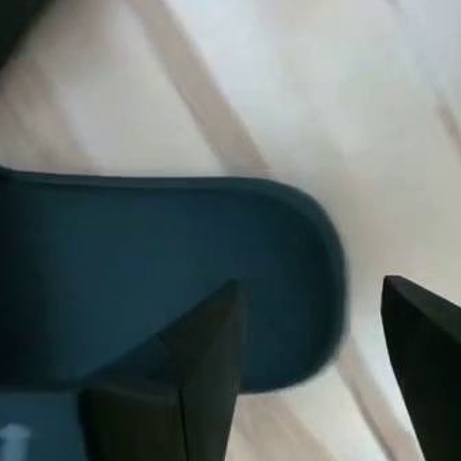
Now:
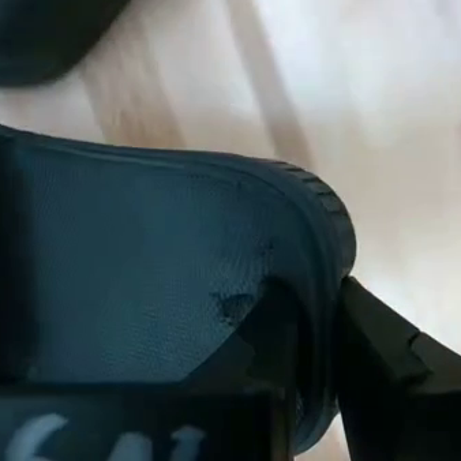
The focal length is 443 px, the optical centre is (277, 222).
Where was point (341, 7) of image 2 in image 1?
[280, 10]
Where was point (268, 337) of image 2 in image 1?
on the gripper
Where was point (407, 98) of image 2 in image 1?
[373, 95]
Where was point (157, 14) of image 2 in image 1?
[59, 49]
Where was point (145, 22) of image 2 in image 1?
[43, 61]
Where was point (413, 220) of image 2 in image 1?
[412, 231]
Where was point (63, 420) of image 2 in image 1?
on the gripper
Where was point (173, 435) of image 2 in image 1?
on the gripper
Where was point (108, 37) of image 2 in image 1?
out of view
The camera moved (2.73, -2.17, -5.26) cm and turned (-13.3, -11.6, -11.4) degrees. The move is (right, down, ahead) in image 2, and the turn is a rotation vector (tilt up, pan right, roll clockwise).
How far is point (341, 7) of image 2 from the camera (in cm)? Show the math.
Match in image 1: (280, 10)
Lens distortion: small
Without the rotation = (280, 10) rotated by (13.3, 11.6, 11.4) degrees = (441, -130)
Shift in y = -130 − 7 = -137 px
Pixels from centre = -130 − 222 = -352 px
Depth = (focal length × move down − pixels from centre × move ahead) ÷ shift = (443 × (-2.17) − (-352) × (-5.26)) ÷ (-137) = (-961.31 − 1851.52) ÷ (-137) = -2812.83 ÷ (-137) = 20.5 cm
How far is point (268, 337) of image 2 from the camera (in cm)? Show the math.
Match in image 1: it moves with the camera, so can't triangulate
Depth by eye ≈ 7.2 cm
